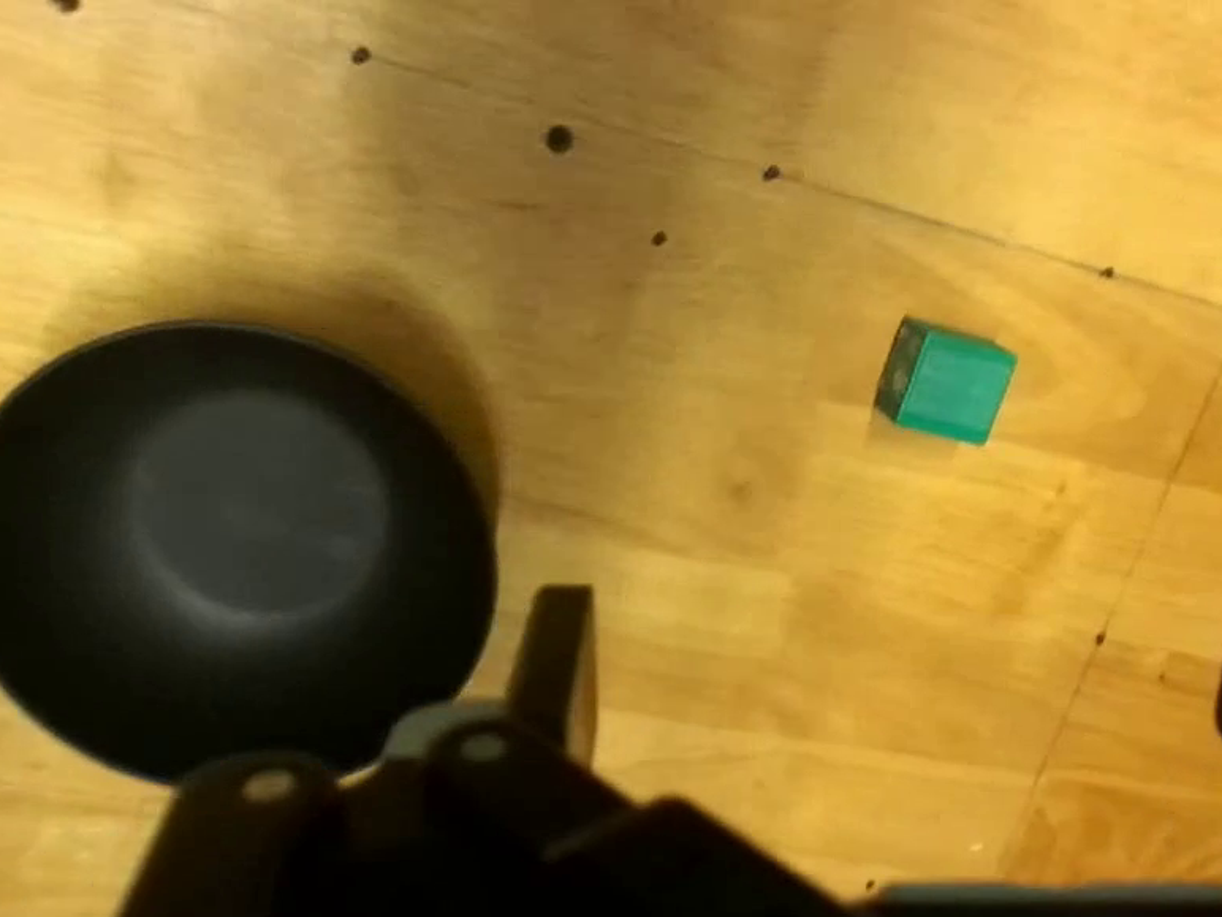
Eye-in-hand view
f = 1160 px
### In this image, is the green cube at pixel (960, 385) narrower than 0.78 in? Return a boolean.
False

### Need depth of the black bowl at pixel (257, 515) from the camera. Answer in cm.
About 43.0 cm.

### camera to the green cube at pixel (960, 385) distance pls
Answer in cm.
About 43.8 cm.

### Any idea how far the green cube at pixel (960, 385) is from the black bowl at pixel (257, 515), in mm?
About 267 mm.

